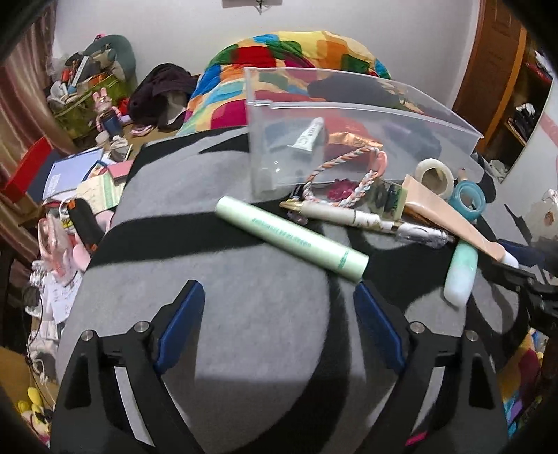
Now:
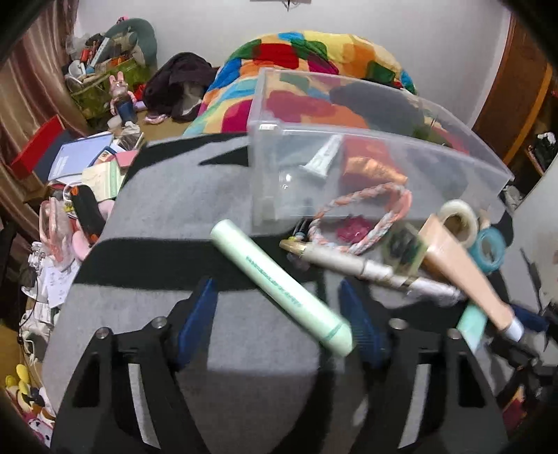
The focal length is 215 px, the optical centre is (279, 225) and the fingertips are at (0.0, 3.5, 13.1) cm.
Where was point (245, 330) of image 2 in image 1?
[257, 278]
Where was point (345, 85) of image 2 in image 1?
[321, 79]
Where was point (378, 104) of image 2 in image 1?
[353, 91]
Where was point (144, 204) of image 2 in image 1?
[151, 190]
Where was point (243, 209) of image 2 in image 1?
[243, 185]
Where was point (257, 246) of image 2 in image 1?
[261, 209]
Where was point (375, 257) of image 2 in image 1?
[363, 210]
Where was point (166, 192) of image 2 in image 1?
[171, 178]
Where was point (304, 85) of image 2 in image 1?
[283, 84]
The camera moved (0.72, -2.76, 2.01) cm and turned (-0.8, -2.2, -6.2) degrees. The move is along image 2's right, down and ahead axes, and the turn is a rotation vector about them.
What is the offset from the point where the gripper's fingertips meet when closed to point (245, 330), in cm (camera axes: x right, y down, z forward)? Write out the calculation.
In image 1: (257, 278)
Lens distortion: too large to triangulate
Depth by eye: about 10.5 cm
Right of the camera: about -1.8 cm
Down from the camera: about 5.6 cm
From the fingertips = (right, down, depth) - fingertips = (-1.8, 5.6, 10.5) - (0.0, 3.5, 13.1) = (-1.8, 2.1, -2.6) cm
Between the fingers? maybe
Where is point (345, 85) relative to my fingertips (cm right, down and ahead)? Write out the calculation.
In image 1: (321, 79)
Lens distortion: too large to triangulate
Depth by eye: about 20.3 cm
Right of the camera: about 7.7 cm
Down from the camera: about -16.4 cm
From the fingertips = (right, down, depth) - fingertips = (7.7, -16.4, 20.3) - (0.0, 3.5, 13.1) = (7.7, -19.9, 7.2) cm
Between the fingers? no
